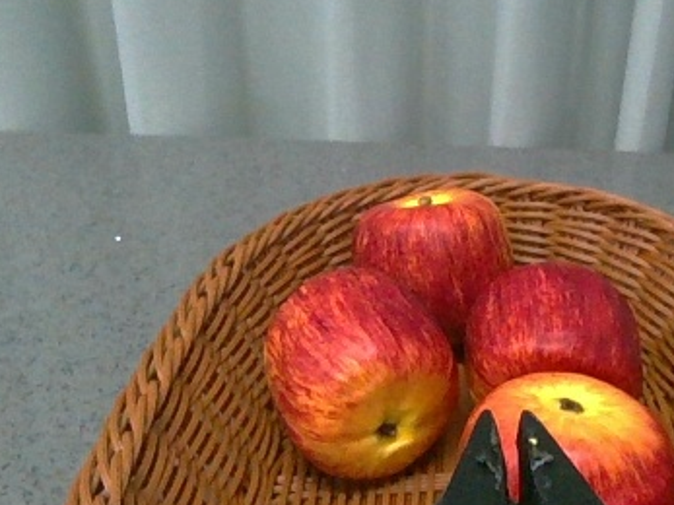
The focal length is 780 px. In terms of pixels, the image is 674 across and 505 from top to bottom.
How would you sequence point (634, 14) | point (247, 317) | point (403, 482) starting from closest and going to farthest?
point (403, 482) → point (247, 317) → point (634, 14)

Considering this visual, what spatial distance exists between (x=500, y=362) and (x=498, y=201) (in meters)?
0.141

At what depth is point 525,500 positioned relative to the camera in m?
0.081

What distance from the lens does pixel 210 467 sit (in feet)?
0.878

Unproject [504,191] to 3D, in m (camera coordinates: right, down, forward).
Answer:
(0.085, -0.031, 0.389)

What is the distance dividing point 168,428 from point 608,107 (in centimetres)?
48.7

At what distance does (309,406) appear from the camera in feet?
0.851

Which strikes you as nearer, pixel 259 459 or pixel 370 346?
pixel 370 346

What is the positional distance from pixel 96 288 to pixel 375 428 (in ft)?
0.772

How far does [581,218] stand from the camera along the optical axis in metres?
0.372

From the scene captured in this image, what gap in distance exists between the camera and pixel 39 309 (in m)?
0.428

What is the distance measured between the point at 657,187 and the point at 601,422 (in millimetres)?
377

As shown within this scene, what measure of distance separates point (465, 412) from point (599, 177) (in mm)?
323

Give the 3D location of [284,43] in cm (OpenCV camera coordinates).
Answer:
(-4.1, -17.0, 64.1)

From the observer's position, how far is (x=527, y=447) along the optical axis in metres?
0.087

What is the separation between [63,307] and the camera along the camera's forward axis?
429 mm

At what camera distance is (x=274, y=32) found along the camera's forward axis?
2.103ft

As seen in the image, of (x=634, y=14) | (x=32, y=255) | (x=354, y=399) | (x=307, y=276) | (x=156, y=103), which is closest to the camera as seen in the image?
(x=354, y=399)

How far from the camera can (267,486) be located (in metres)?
0.288

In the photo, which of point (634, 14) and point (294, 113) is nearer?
point (634, 14)

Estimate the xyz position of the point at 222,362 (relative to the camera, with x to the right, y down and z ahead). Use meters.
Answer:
(-0.043, 0.042, 0.299)

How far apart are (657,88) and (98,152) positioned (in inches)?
17.49

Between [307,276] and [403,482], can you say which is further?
[307,276]
